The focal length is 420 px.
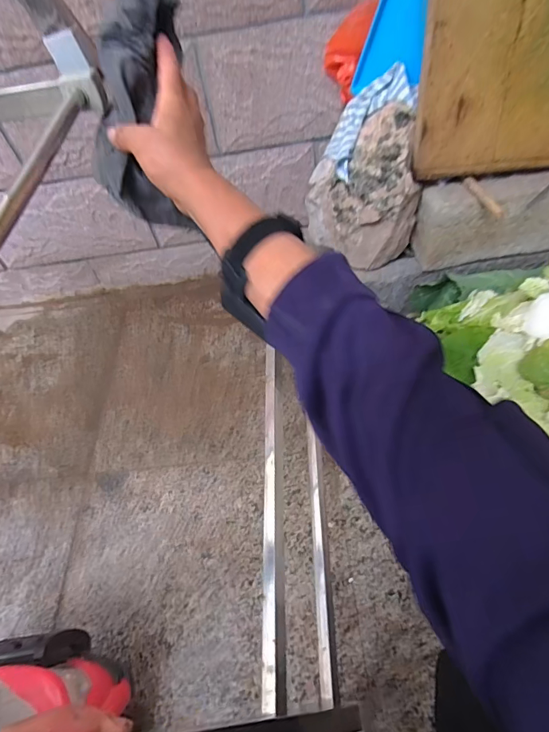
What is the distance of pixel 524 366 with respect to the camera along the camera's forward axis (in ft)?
1.565

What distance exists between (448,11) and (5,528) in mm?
1100

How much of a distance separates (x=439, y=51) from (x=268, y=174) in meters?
0.403

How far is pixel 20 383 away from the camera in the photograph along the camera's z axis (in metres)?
0.994

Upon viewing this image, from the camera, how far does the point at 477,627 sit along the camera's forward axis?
0.147 m

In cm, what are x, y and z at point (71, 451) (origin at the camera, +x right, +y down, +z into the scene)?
(-42.8, 18.0, 87.8)

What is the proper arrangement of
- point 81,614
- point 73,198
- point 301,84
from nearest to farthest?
point 81,614
point 301,84
point 73,198

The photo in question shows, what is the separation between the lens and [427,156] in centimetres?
65.8

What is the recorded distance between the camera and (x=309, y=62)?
29.02 inches

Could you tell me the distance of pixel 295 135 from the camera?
2.732 feet

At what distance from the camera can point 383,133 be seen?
66.6 centimetres

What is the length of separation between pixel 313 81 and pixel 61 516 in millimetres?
939

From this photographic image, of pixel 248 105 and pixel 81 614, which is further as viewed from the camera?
pixel 248 105

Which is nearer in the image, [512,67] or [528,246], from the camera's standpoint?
[512,67]

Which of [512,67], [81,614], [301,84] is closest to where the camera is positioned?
[512,67]

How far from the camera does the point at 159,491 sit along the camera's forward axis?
0.803 m

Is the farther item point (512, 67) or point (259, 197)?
point (259, 197)

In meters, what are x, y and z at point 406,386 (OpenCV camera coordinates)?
(0.063, 0.010, 0.200)

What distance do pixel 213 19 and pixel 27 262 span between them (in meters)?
0.701

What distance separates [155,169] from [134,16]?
0.411ft

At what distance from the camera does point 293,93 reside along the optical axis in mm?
775

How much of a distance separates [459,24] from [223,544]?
2.830 feet

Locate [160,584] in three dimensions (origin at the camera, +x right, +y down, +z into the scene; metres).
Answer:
(-0.194, 0.372, 0.707)
